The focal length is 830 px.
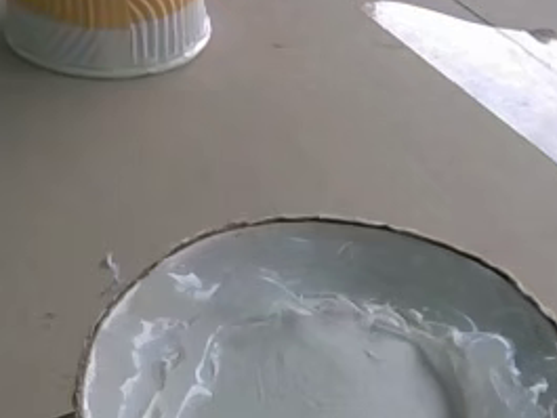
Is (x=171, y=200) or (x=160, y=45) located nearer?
(x=171, y=200)

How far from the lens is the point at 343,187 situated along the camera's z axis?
0.234 metres

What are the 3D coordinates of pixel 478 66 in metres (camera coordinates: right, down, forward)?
(0.067, -0.047, 0.289)

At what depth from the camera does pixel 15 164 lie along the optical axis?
234 mm

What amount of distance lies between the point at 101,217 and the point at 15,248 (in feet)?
0.079

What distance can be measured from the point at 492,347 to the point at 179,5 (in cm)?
20.5

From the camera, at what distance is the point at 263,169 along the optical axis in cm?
23.8

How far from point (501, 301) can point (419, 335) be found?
10 mm

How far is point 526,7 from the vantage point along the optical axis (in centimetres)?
32.3

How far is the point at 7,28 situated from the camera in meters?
0.275

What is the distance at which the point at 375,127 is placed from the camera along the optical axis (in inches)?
10.13

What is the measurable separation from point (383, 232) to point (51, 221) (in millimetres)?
139

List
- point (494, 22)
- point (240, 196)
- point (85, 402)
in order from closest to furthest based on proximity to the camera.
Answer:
point (85, 402), point (240, 196), point (494, 22)

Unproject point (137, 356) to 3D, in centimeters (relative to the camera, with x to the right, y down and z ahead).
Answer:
(-1.4, 1.5, 8.0)

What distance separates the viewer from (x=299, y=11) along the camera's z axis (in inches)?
12.29

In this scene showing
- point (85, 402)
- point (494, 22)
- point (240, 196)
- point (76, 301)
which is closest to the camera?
point (85, 402)

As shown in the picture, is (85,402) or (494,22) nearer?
(85,402)

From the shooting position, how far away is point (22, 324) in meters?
0.187

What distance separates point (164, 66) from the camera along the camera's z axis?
27.0cm

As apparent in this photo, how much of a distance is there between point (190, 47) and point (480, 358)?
8.30 inches

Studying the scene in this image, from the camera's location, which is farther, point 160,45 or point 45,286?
point 160,45

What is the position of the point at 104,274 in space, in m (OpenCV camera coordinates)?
(-0.043, 0.016, 0.201)
